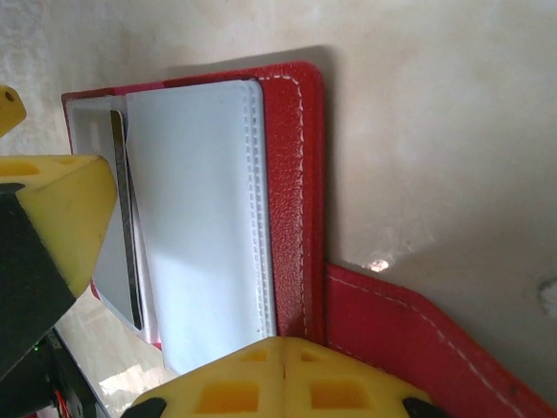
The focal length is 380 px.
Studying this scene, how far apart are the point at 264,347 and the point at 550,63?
2.82 inches

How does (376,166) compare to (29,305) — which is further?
(29,305)

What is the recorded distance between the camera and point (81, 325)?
0.28 metres

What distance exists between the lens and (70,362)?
330 millimetres

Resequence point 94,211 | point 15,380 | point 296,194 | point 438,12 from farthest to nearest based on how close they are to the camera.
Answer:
point 15,380 → point 94,211 → point 296,194 → point 438,12

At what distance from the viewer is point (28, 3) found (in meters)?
0.22

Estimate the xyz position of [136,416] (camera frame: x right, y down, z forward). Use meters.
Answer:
(-0.022, 0.033, 0.059)

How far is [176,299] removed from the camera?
0.391ft

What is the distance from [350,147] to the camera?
7.3cm

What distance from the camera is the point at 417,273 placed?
0.07 m

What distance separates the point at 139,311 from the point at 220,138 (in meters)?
0.09

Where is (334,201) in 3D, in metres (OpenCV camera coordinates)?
(0.011, -0.001, 0.078)

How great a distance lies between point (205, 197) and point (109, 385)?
0.21 metres

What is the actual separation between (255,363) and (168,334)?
0.06 m

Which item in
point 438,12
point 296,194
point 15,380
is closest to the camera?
point 438,12

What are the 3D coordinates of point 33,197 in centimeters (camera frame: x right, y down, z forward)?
(-5.6, -0.3, 8.6)

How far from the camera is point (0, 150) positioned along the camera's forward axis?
0.40m

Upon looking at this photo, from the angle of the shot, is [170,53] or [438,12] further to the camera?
[170,53]

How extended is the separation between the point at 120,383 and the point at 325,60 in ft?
0.76

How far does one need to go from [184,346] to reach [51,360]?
30.3 cm

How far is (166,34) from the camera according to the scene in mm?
114

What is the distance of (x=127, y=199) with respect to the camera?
13.1 cm

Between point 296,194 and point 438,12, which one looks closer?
point 438,12
